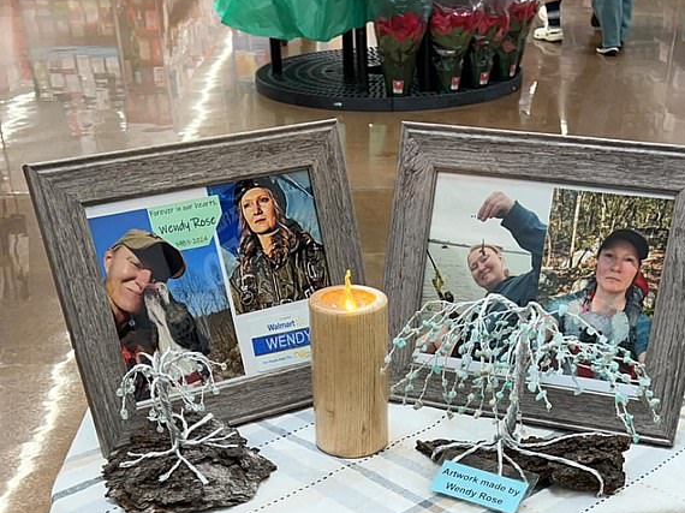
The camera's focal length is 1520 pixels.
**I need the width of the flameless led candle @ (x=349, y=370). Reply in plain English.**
Maybe 0.07 m.

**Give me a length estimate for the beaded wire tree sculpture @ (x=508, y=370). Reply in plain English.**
It measures roughly 0.26 m.

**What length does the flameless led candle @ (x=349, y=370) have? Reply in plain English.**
It's 0.17 m long.

